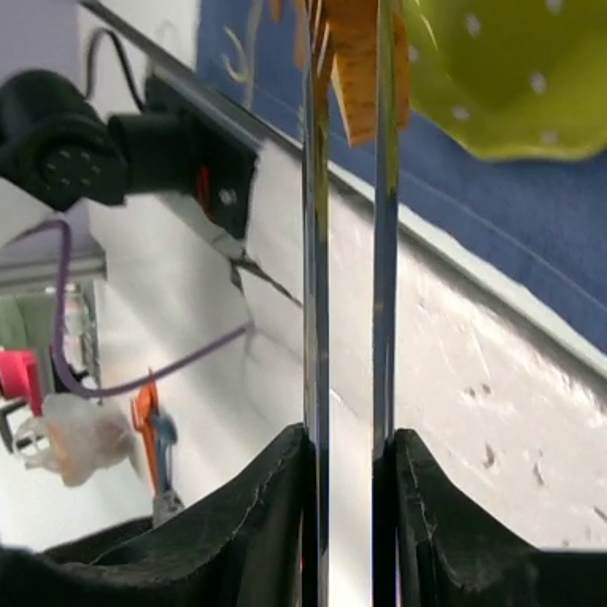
Q1. In this picture, the green plate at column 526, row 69 is left of the gripper or right?
A1. right

Q2. Still short of the green plate after the jaws advance 10 cm straight ahead? (Y/N)
A2. Y

